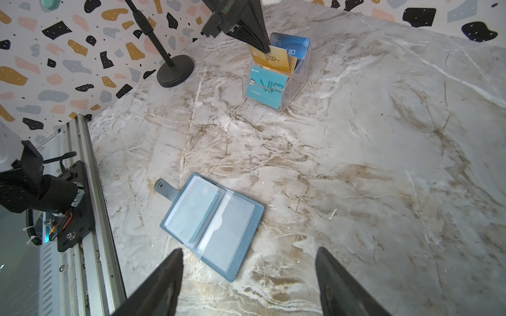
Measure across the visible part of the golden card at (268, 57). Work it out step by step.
Actual size ~ 8.8 cm
Endpoints: (249, 51), (290, 64)
Size in pixels = sqrt((290 - 249)**2 + (64 - 51)**2) = 43 px
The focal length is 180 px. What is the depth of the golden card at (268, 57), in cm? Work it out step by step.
Distance = focal length * actual size / size in pixels = 180 * 8.8 / 43 = 36.8 cm
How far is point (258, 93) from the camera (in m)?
0.364
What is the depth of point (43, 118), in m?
0.522
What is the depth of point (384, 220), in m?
0.228
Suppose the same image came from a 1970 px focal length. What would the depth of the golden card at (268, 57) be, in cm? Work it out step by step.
Distance = focal length * actual size / size in pixels = 1970 * 8.8 / 43 = 403.2 cm
